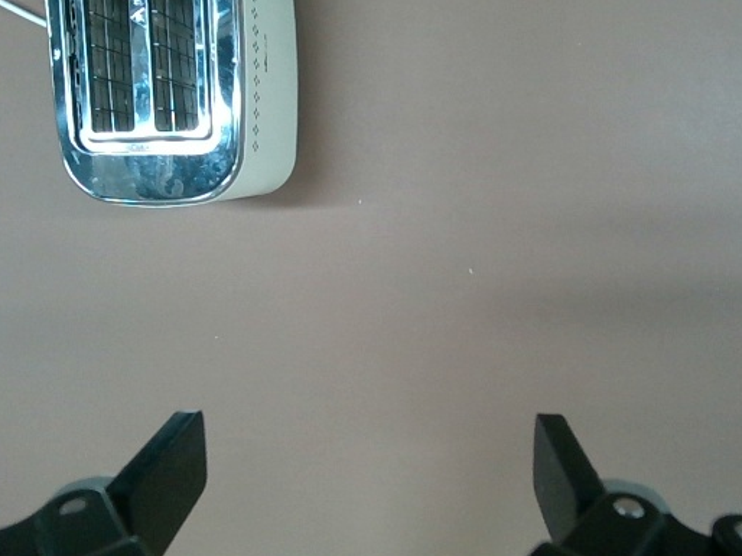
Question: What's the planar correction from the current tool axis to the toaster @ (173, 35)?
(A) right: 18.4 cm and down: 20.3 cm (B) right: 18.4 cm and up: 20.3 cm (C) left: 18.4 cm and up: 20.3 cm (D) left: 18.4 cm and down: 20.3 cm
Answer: (C)

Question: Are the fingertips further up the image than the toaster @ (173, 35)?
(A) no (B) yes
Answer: (A)

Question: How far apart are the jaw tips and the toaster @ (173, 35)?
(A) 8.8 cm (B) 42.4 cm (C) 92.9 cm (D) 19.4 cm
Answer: (B)

